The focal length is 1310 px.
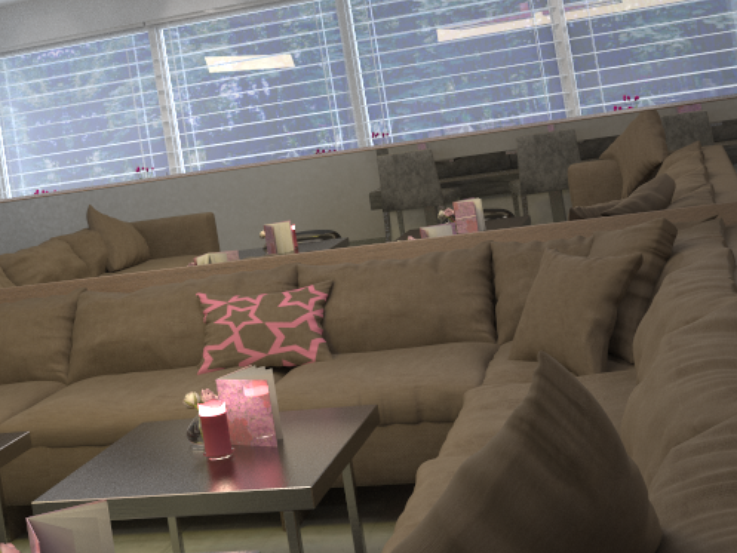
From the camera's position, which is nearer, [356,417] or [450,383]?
[356,417]

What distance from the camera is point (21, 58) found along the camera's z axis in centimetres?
1180

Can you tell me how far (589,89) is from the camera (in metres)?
10.6

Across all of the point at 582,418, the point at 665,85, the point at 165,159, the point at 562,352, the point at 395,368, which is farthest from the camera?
the point at 165,159

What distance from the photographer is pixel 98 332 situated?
14.5 feet

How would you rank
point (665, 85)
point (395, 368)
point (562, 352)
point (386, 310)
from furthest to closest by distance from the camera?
1. point (665, 85)
2. point (386, 310)
3. point (395, 368)
4. point (562, 352)

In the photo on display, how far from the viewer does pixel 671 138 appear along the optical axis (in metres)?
4.24

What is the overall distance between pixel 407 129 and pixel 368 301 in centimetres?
707

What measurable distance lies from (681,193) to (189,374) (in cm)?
166

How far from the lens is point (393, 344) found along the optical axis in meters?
4.17

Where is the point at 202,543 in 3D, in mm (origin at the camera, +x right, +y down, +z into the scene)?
(-480, 757, 3877)

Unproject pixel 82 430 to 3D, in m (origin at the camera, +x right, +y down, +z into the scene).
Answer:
(-0.85, 0.46, 3.92)

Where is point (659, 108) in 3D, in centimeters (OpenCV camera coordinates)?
(91, -53, 423)

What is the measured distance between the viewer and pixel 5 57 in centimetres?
1180

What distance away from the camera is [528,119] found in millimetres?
10908

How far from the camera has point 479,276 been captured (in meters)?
4.19

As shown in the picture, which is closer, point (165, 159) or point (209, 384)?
point (209, 384)

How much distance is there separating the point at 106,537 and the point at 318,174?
236 centimetres

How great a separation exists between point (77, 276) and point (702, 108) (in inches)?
88.2

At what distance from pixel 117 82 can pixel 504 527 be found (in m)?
10.7

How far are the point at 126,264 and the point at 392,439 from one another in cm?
146

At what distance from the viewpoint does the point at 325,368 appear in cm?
404

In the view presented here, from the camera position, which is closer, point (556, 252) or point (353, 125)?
point (556, 252)
